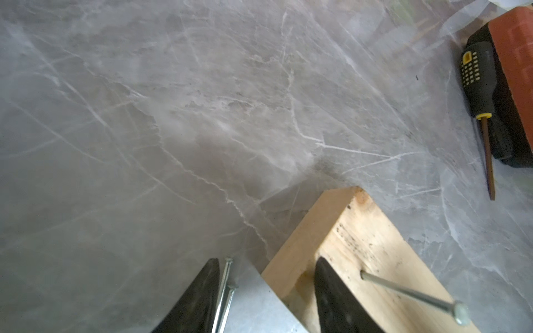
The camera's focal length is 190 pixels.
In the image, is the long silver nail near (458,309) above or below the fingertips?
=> In the image, the long silver nail near (458,309) is below the fingertips.
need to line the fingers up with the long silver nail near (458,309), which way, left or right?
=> I'm going with right.
